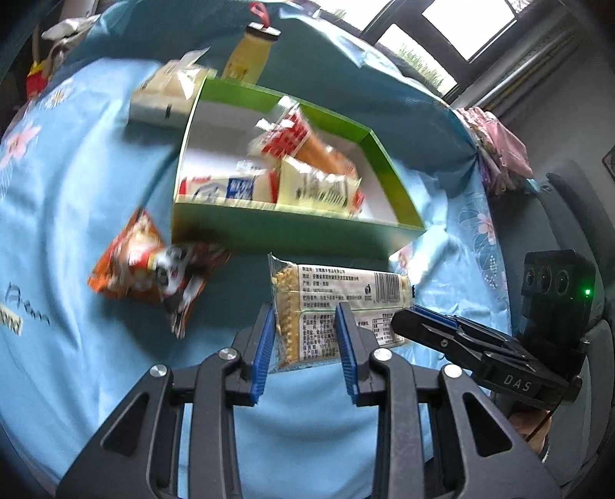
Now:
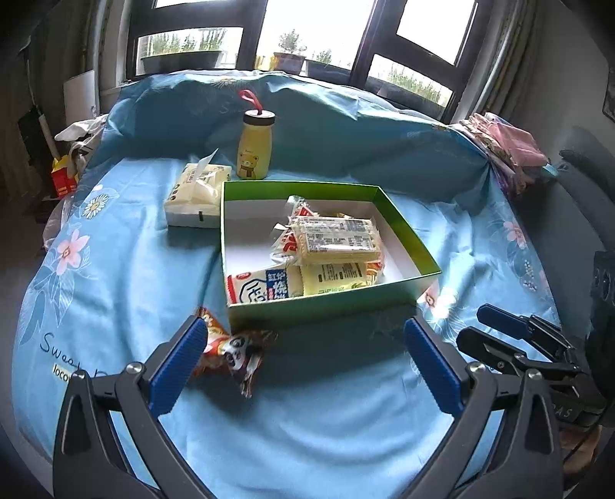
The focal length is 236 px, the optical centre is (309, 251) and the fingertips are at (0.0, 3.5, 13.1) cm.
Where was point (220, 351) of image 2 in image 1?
[152, 263]
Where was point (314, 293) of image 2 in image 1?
[286, 209]
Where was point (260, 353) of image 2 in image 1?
[204, 276]
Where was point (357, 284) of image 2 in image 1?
[335, 215]
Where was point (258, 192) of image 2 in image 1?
[240, 97]
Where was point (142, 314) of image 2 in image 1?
[70, 213]
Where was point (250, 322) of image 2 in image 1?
[197, 231]
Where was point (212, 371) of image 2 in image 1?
[138, 295]
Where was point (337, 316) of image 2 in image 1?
[303, 250]
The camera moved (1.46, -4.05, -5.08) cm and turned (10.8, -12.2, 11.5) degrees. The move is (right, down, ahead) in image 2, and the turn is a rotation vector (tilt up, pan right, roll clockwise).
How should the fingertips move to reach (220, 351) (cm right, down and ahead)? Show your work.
Match in image 1: (152, 263)
Lens distortion: too large to triangulate
Estimated depth ≈ 18.0 cm
Right of the camera ≈ -7.6 cm
Down from the camera ≈ 8.6 cm
Offset = (right, down, depth) - fingertips = (-7.6, 8.6, 18.0) - (0.0, 3.5, 13.1) = (-7.6, 5.1, 4.9) cm
Between the fingers? no
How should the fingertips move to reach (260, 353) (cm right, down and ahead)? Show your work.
Match in image 1: (204, 276)
Lens distortion: too large to triangulate
Estimated depth ≈ 20.9 cm
Right of the camera ≈ -4.7 cm
Down from the camera ≈ 9.9 cm
Offset = (right, down, depth) - fingertips = (-4.7, 9.9, 20.9) - (0.0, 3.5, 13.1) = (-4.7, 6.4, 7.8) cm
Between the fingers? no
